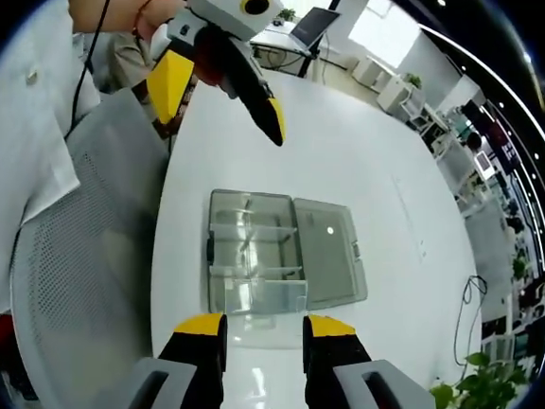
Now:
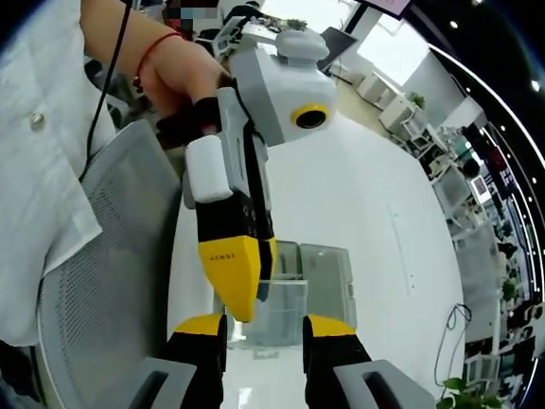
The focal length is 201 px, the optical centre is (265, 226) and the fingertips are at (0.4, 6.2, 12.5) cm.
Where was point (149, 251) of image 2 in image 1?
[134, 220]
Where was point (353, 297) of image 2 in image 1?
[360, 259]
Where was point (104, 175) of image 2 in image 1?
[88, 136]
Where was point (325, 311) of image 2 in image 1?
[327, 276]
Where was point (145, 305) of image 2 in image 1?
[129, 277]
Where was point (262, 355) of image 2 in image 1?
[258, 325]
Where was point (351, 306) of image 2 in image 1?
[358, 269]
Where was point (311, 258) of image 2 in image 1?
[308, 215]
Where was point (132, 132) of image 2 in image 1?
[117, 98]
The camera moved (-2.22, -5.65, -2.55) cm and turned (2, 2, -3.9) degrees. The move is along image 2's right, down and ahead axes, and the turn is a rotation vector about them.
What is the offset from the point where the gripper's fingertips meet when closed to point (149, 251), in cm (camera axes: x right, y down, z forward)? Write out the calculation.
Same point in image 1: (134, 220)
Lens distortion: too large to triangulate
Depth by eye ~ 26.1 cm
Right of the camera ~ -17.4 cm
Down from the camera ~ 3.7 cm
From the fingertips = (right, down, depth) - fingertips = (-17.4, 3.7, 26.1) - (0.4, 6.2, 12.5) = (-17.8, -2.5, 13.6) cm
Between the fingers? no
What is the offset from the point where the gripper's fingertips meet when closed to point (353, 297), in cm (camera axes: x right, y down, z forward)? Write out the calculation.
Same point in image 1: (360, 259)
Lens distortion: too large to triangulate
Depth by eye ~ 32.6 cm
Right of the camera ~ 16.0 cm
Down from the camera ~ 13.0 cm
From the fingertips = (right, down, depth) - fingertips = (16.0, 13.0, 32.6) - (0.4, 6.2, 12.5) = (15.6, 6.8, 20.1) cm
Between the fingers? no
